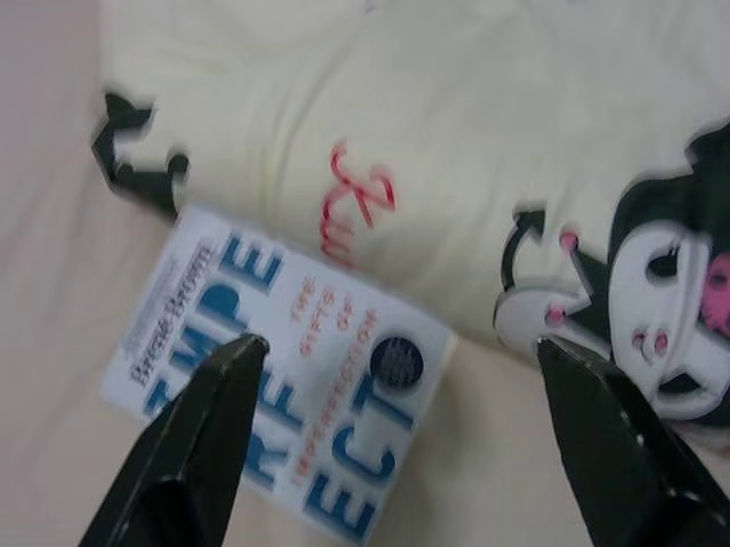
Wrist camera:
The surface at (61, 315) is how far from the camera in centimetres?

32.6 centimeters

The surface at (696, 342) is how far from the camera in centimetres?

22.8 centimeters

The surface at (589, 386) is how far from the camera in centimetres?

8.8 centimeters

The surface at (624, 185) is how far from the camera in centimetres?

26.0 centimeters

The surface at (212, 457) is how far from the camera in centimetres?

7.6 centimeters

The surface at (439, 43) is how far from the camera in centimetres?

30.4 centimeters

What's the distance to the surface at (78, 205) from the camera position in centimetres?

35.9 centimeters

